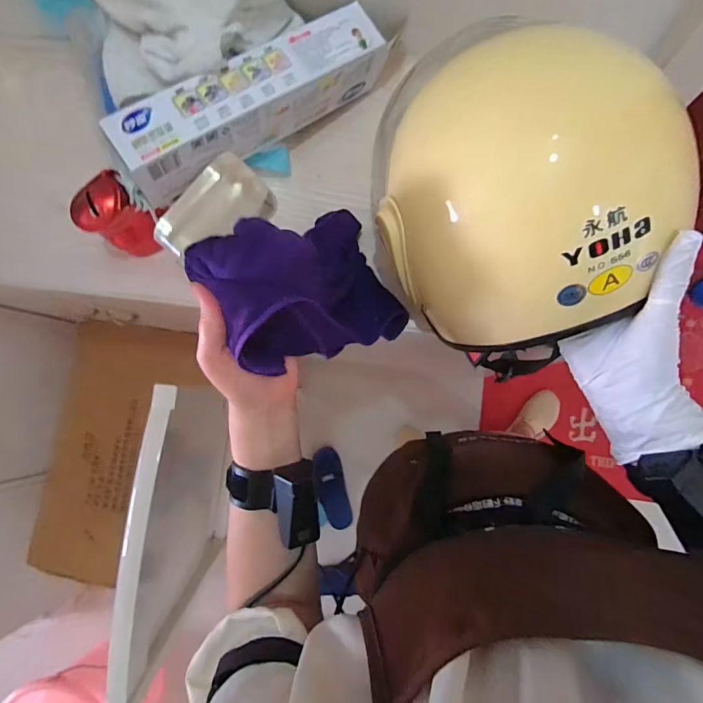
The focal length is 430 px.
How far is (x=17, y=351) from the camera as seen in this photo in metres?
1.038

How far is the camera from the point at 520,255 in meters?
0.298

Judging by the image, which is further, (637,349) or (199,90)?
(199,90)

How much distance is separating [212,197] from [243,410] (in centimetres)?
24.9

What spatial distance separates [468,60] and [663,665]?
1.269 feet

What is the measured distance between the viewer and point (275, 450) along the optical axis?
1.210 feet

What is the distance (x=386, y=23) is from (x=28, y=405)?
1.211 meters

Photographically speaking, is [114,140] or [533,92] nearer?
[533,92]

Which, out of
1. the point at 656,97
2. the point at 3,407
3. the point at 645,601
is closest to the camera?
the point at 645,601

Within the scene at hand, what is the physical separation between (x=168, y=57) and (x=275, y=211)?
17.3cm

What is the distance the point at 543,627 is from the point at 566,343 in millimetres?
224

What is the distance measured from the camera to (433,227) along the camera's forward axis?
32.3 cm

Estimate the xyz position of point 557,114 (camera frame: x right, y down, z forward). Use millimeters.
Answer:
(146, -168, 304)

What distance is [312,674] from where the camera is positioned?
0.792 ft

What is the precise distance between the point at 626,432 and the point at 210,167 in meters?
0.447

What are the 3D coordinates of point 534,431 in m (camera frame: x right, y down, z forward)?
(0.532, 0.232, 1.248)

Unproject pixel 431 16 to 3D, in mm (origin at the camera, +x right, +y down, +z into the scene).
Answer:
(83, -346, 443)

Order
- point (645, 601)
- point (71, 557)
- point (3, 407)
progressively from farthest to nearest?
point (3, 407)
point (71, 557)
point (645, 601)

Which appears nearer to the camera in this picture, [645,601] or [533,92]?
[645,601]

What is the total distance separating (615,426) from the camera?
1.092 ft

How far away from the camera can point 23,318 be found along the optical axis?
1027 mm

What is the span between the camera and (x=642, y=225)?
0.269 metres

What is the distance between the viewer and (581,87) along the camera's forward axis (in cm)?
29.9
